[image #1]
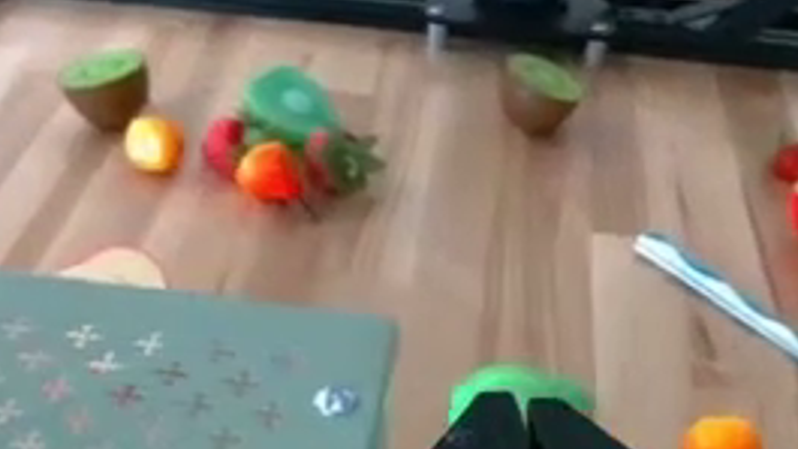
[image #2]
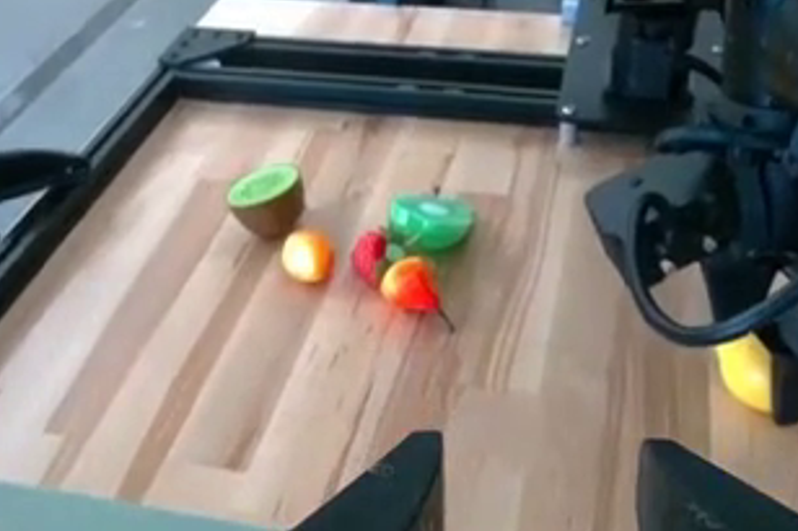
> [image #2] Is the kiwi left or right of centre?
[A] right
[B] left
[B]
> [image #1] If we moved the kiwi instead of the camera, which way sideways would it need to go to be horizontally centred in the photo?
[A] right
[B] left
[A]
